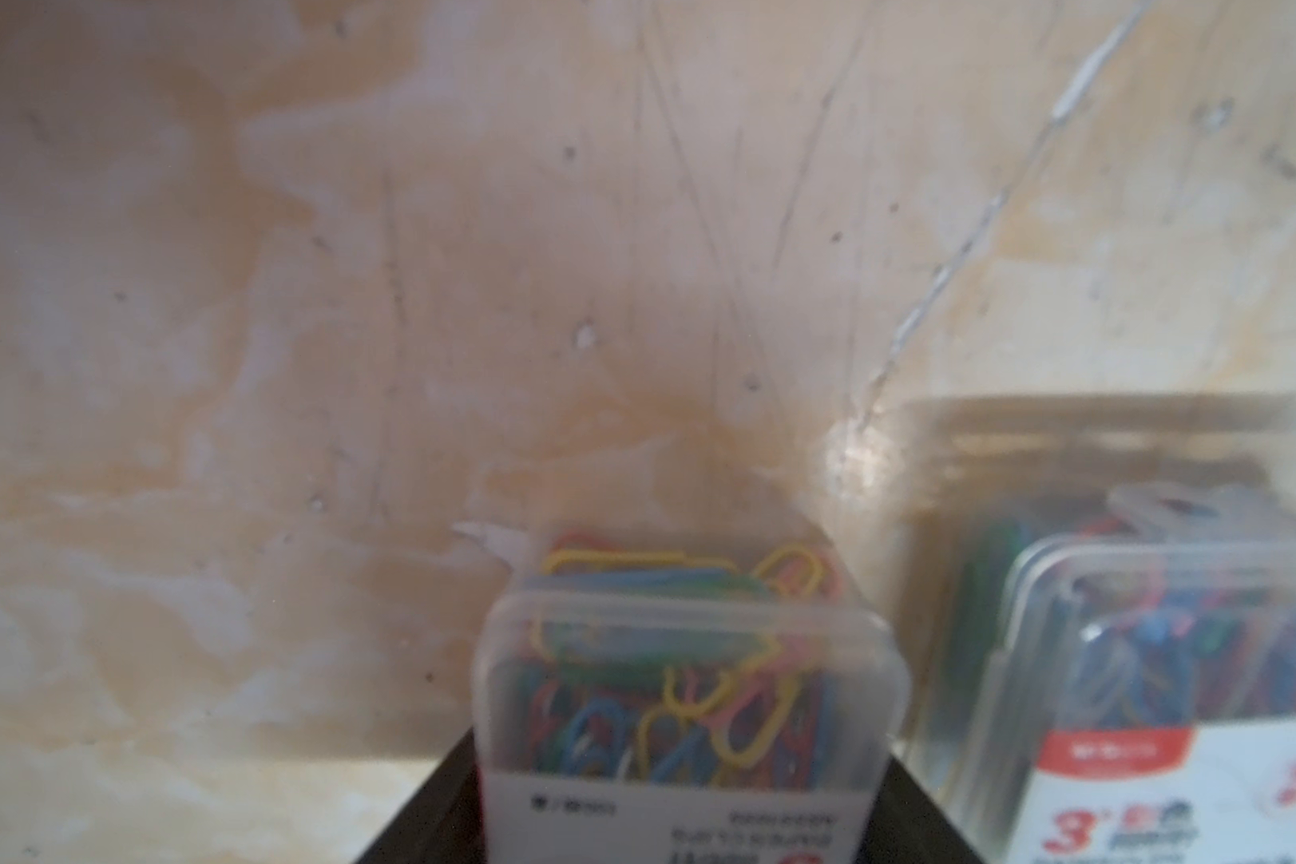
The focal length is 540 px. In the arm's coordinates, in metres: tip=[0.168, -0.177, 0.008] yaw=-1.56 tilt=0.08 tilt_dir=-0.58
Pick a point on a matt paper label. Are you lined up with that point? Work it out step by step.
Matt paper label: at (1213, 806)
Where the gripper would land: (665, 724)
Error right in the image: about 0.072 m
Error up in the image: about 0.013 m (measured parallel to the ground, though from here the point appears below the landing spot)
Image right, in the arm's axes = (cos(yaw), sin(yaw)) = (cos(-1.56), sin(-1.56)) = (0.011, -1.000)
Image up, in the arm's axes = (-sin(yaw), cos(yaw)) = (1.000, 0.011)
Move = error right * image right + error up * image up = 0.072 * (0.011, -1.000) + 0.013 * (1.000, 0.011) = (0.014, -0.072) m
Target = tip + move = (0.168, -0.177) + (0.014, -0.072) = (0.182, -0.249) m
Distance to move = sqrt(0.014^2 + (-0.072)^2) = 0.073 m
Lined up (within 0.02 m)? 0.073 >= 0.02, so no
